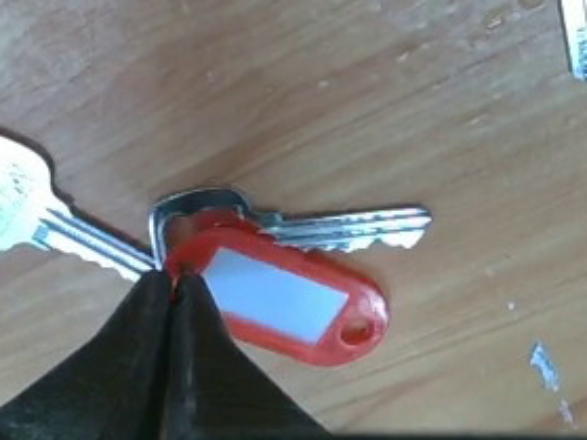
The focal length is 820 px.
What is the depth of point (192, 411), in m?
0.09
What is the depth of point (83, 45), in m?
0.14
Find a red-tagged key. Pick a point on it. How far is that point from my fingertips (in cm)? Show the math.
Where the fingertips would meet: at (172, 296), depth ≈ 14.9 cm
Red-tagged key: at (287, 300), depth ≈ 16.2 cm
Ahead = object depth - fingertip depth = 16.2 - 14.9 = 1.3 cm
Right of the fingertips ≈ 2.2 cm
Down from the fingertips ≈ 0.3 cm
Total distance = √(ahead² + right² + down²) = √(1.3² + 2.2² + 0.3²) = 2.6 cm
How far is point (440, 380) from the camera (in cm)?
17.6
